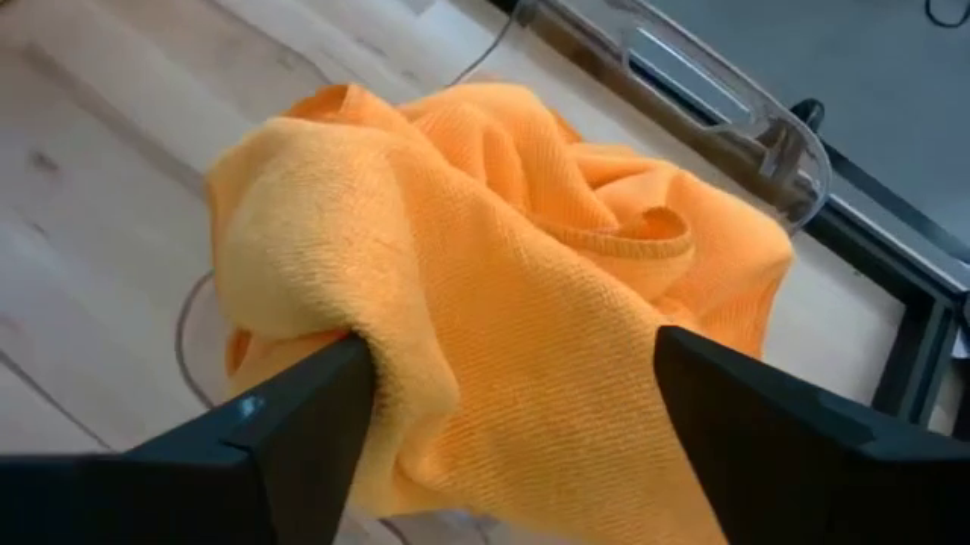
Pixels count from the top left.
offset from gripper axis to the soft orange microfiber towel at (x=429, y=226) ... left: 2.5 cm, up: 2.0 cm
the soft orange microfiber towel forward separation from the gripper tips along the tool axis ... 3.3 cm
